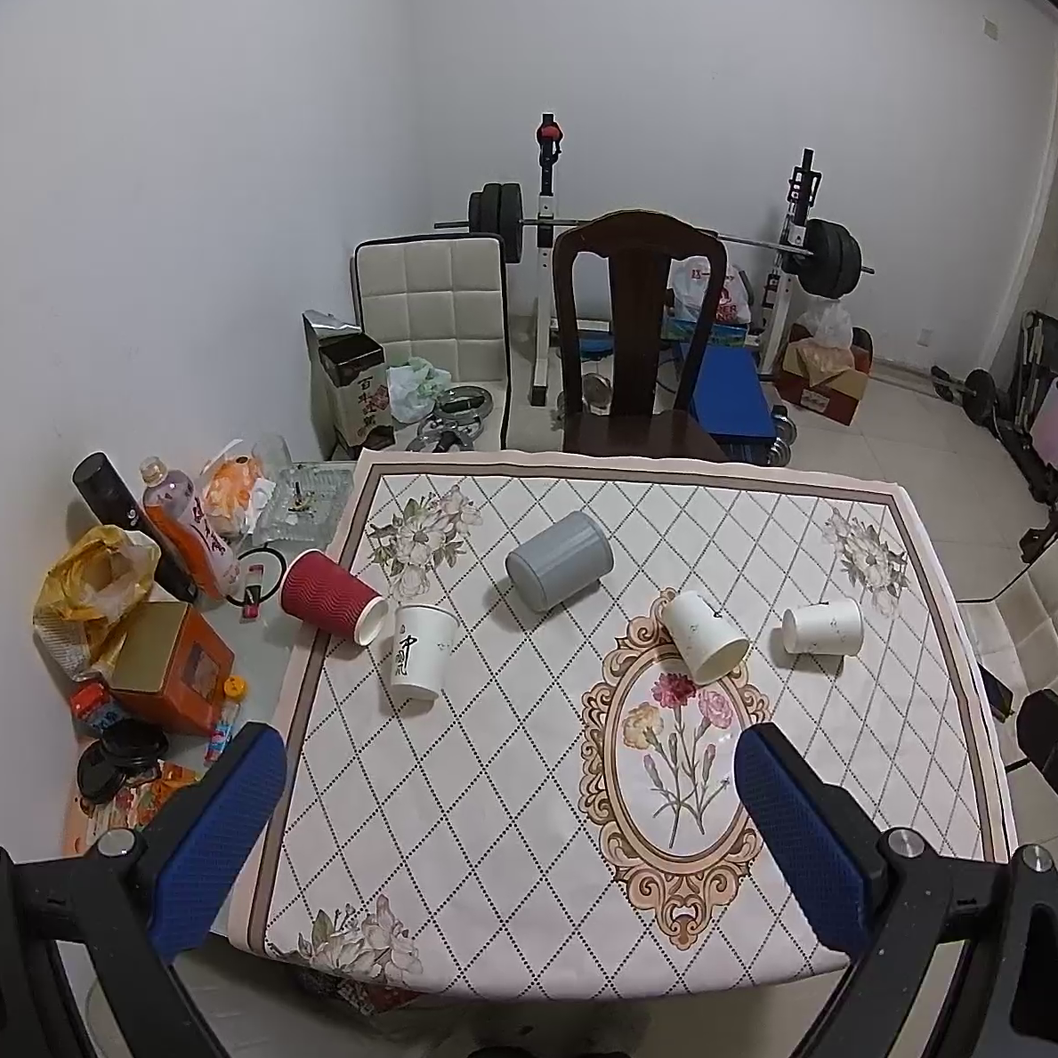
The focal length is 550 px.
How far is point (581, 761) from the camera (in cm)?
52.8
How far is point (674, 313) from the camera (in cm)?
195.8
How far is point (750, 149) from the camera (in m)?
1.53
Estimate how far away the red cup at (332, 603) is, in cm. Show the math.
True size: about 7.2 cm
Edge pixels: (320, 628), (348, 572)
Size in the image = sqrt((348 - 320)^2 + (628 - 572)^2) = 63 px
Distance = focal length * true size / size in the image = 550 * 7.2 / 63 = 62.9 cm
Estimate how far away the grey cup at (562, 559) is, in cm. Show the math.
True size: about 11.5 cm
Edge pixels: (517, 587), (605, 534)
Size in the image = sqrt((605 - 517)^2 + (587 - 534)^2) = 103 px
Distance = focal length * true size / size in the image = 550 * 11.5 / 103 = 61.4 cm
